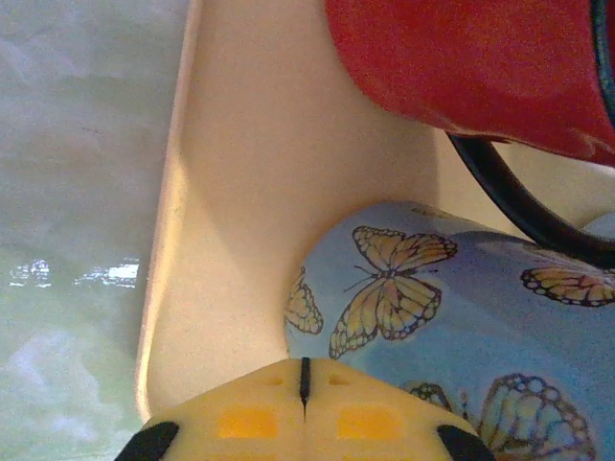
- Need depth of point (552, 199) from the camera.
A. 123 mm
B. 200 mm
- B
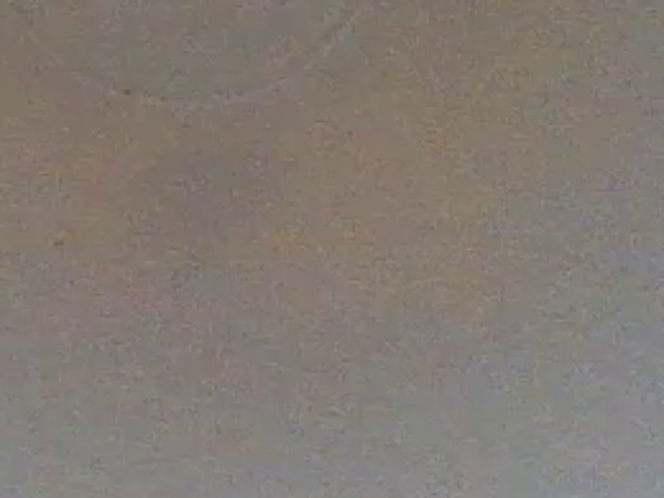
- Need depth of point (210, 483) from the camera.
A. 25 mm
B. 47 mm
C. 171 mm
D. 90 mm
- C
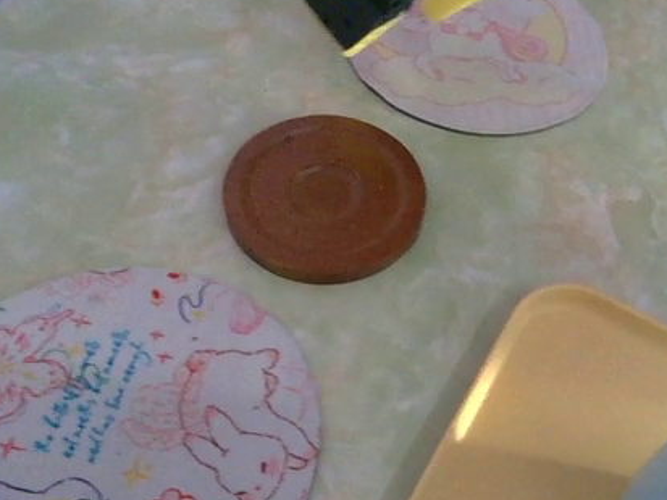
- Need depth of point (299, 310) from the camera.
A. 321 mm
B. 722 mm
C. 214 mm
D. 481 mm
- A
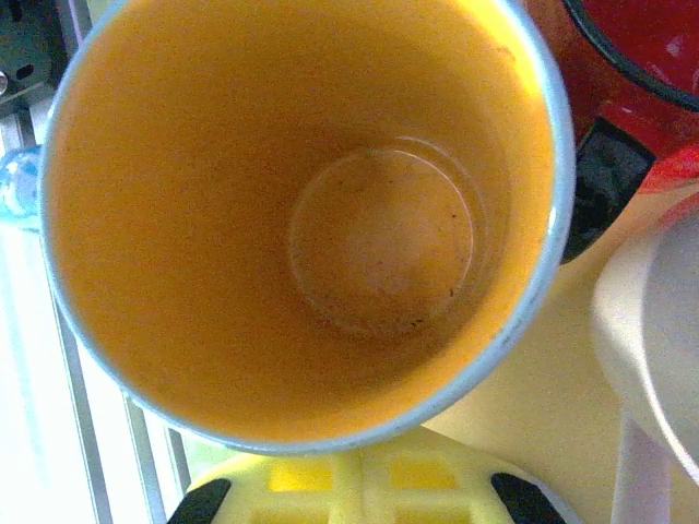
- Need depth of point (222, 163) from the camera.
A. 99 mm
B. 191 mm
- A
